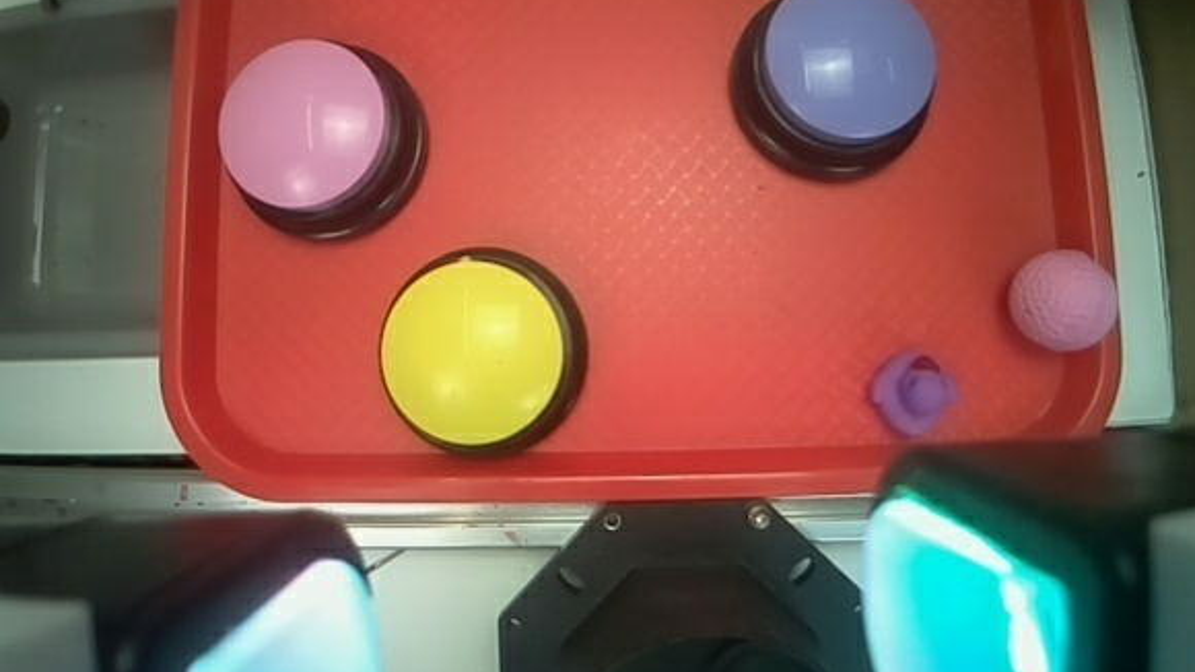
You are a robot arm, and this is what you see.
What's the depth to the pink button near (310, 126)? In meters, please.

About 0.268 m.

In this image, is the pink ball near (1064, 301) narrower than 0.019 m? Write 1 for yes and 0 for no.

0

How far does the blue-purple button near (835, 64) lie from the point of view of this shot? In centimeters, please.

About 26.7 cm from the camera.

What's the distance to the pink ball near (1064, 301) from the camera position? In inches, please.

Estimated at 10.3 in.

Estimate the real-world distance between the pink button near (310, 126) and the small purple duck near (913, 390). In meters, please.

About 0.268 m apart.

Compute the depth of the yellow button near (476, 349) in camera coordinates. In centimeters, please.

25.6 cm, roughly.

